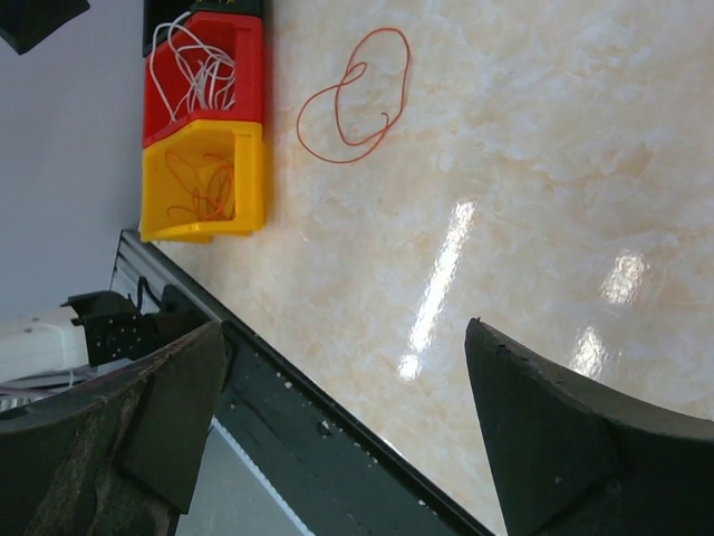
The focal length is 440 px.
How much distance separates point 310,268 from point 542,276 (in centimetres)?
23.6

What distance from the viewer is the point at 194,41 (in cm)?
50.5

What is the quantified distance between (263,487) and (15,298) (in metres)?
0.542

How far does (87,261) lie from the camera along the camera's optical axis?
0.766m

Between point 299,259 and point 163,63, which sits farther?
point 163,63

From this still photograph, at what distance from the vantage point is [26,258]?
27.42 inches

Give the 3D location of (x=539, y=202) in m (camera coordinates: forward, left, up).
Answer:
(0.307, -0.129, 0.049)

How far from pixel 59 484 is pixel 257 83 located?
48.9 cm

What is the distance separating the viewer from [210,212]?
0.581m

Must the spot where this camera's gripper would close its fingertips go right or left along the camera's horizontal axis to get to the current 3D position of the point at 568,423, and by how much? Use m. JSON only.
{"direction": "right", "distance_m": 0.043}

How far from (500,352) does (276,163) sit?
0.432 metres

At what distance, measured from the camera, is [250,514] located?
0.508 meters

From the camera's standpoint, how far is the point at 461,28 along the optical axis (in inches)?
13.81

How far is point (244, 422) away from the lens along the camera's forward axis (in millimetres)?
515

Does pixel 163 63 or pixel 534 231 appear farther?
pixel 163 63

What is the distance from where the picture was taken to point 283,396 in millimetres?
477

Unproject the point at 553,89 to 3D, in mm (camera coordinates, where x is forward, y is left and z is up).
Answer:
(302, -137, 127)

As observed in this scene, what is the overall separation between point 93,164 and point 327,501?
63.6cm

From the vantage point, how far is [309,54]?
18.47 inches

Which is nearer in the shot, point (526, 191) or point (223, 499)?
point (526, 191)

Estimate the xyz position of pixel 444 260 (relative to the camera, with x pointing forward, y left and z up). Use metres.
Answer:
(0.356, -0.071, 0.009)

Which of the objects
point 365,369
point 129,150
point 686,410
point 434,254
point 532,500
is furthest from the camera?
point 129,150

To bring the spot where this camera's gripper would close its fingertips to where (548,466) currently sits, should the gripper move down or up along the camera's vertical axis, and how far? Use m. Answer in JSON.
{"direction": "down", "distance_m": 0.020}

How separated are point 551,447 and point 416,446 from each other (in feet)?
0.993

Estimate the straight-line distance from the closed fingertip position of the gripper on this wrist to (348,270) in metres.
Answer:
0.276

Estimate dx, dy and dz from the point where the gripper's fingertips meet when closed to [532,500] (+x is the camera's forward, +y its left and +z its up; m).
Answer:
(-0.053, -0.043, -0.031)

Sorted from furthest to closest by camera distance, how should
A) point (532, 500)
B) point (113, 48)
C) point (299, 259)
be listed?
1. point (113, 48)
2. point (299, 259)
3. point (532, 500)
